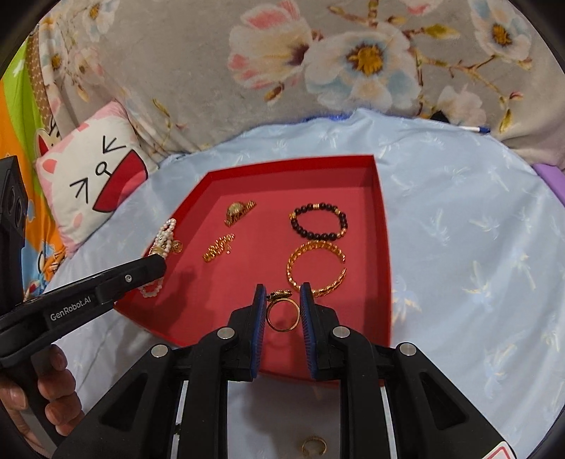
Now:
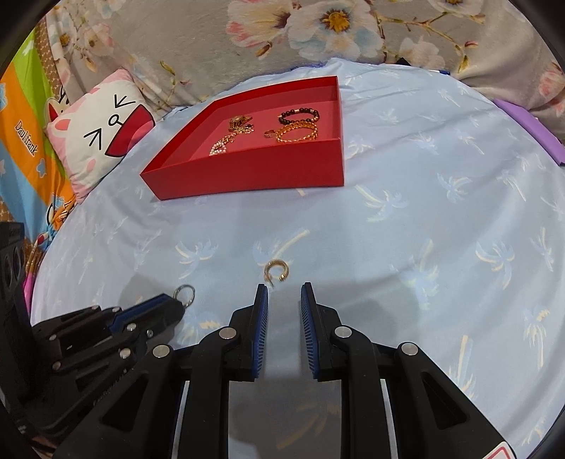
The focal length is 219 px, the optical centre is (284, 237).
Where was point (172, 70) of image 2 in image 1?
[166, 111]
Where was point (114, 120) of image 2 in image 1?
[102, 169]
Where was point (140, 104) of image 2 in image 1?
[132, 150]
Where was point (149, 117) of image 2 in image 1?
[142, 166]
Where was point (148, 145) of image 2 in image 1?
[138, 207]
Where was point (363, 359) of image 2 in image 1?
on the gripper
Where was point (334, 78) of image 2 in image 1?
[369, 158]
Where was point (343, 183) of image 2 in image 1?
hidden
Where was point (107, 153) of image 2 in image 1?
[94, 207]
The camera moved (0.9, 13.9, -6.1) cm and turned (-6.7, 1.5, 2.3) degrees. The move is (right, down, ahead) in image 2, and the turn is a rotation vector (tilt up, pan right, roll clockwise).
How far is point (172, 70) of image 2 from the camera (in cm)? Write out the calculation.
Match in image 1: (166, 111)
Lens distortion: too large to triangulate
Estimated depth: about 44.1 cm
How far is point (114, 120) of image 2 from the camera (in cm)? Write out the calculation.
Match in image 1: (102, 169)
Lens distortion: too large to triangulate
Estimated depth: about 41.8 cm
